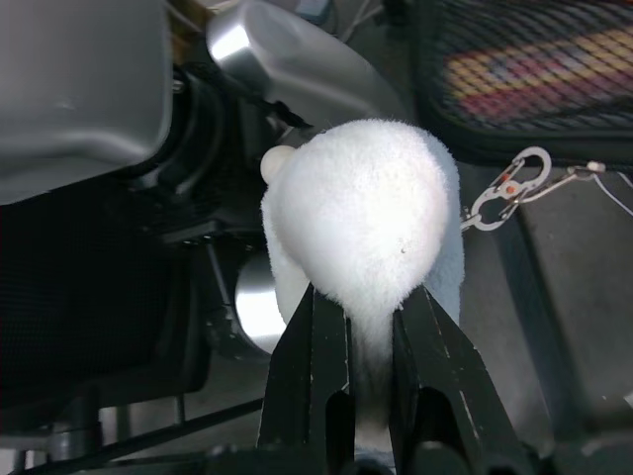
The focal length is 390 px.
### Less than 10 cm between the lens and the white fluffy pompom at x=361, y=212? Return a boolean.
true

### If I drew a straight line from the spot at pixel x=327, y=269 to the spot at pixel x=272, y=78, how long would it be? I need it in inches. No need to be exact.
The actual distance between the spot at pixel x=327, y=269 and the spot at pixel x=272, y=78 is close to 10 in.

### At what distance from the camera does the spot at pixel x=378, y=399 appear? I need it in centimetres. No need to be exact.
The distance between the lens and the spot at pixel x=378, y=399 is 8 cm.

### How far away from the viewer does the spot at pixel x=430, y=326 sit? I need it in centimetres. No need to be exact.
The spot at pixel x=430, y=326 appears at a camera distance of 7 cm.

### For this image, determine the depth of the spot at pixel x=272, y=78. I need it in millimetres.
The distance between the lens and the spot at pixel x=272, y=78 is 296 mm.

